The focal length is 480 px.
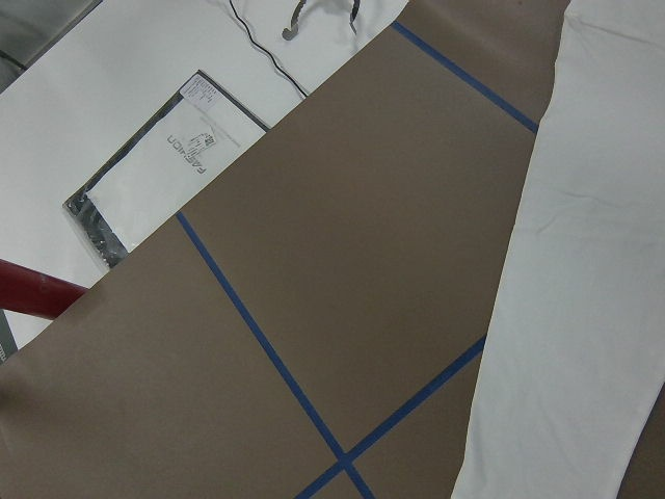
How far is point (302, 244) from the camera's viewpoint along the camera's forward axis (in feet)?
1.982

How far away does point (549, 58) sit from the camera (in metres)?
0.581

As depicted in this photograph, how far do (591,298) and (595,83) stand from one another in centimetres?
25.3

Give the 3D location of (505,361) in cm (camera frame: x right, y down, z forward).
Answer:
(17.4, 11.0, 48.8)

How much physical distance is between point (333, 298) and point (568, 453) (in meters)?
0.283

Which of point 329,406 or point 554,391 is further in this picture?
point 329,406

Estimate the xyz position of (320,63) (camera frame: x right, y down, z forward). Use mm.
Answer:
(-21, -322, 825)

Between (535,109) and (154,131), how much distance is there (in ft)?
2.157

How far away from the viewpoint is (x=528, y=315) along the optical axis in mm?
496

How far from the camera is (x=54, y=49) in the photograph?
1.071m

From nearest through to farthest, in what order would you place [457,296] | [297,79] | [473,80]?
[457,296] → [473,80] → [297,79]

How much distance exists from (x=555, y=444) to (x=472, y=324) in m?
0.134

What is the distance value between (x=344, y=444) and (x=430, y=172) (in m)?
0.326

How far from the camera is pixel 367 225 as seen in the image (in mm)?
585

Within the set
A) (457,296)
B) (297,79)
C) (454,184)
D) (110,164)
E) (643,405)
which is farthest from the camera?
(110,164)

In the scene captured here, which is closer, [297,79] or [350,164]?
[350,164]

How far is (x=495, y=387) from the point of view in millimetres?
483

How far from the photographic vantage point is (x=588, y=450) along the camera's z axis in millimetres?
441

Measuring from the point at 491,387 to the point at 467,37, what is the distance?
438 mm

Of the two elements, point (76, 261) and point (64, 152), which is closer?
point (76, 261)

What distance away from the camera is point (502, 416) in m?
0.473

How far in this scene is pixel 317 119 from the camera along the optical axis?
660 millimetres

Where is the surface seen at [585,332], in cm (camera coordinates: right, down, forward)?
(24.8, 7.8, 47.3)
